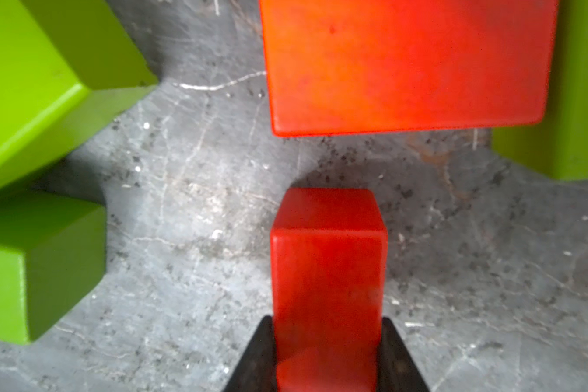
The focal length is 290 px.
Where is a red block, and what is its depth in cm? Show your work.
Pixel: (327, 232)
Edges: (274, 304), (381, 305)
Apparent size = √((381 − 274)² + (305 − 304)²) = 107 px
Actual size ≈ 2.8 cm
Distance from the camera = focal length × actual size ÷ apparent size = 290 × 2.8 ÷ 107 = 7.6 cm
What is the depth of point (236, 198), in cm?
10.1
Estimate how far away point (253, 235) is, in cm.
10.5
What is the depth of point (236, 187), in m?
0.10
